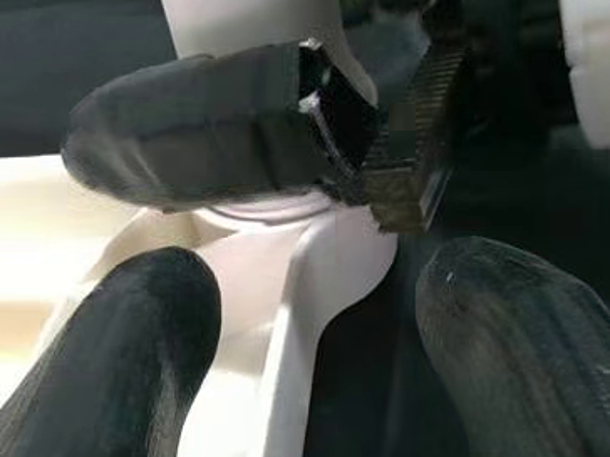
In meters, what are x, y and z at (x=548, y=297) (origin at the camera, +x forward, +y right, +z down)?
(0.076, 0.026, 0.007)

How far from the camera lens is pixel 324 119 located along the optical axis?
0.361 feet

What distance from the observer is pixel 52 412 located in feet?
0.199

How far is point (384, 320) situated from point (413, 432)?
30 millimetres

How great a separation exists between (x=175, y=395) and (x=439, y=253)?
1.75 inches

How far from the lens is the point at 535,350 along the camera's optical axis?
7.0cm

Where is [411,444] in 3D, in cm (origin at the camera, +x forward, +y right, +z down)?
(13.8, 2.1, 4.3)

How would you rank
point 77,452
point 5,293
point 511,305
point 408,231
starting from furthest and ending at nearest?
point 5,293 → point 408,231 → point 511,305 → point 77,452

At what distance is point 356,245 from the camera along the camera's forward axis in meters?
0.154

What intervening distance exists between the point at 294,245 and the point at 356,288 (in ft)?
0.083

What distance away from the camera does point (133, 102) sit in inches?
4.99

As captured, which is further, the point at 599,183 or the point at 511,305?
the point at 599,183

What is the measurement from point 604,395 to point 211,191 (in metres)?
0.081

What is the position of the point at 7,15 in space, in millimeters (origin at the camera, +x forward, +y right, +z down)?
(278, -124, -89)

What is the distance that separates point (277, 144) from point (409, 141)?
2.4 centimetres

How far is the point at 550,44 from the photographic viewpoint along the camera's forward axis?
103mm

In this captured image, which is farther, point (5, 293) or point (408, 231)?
point (5, 293)

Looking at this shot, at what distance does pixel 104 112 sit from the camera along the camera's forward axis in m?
0.130

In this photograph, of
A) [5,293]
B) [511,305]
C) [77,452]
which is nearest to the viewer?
[77,452]

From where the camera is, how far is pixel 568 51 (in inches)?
3.73

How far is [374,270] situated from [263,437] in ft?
0.220

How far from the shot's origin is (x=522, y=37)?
0.343 ft

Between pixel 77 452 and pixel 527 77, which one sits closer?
pixel 77 452
